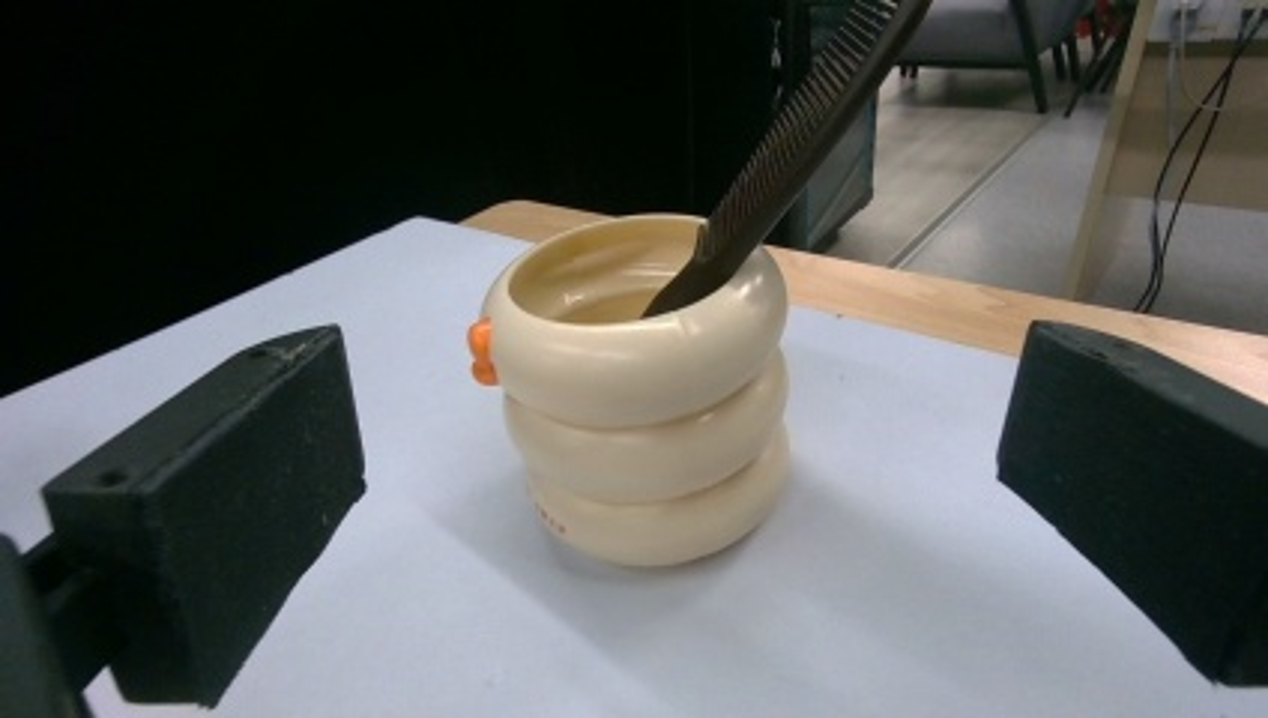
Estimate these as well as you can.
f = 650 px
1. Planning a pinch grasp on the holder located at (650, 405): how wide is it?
I'd estimate 0.093 metres.
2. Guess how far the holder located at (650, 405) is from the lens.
Depth: 0.187 metres.
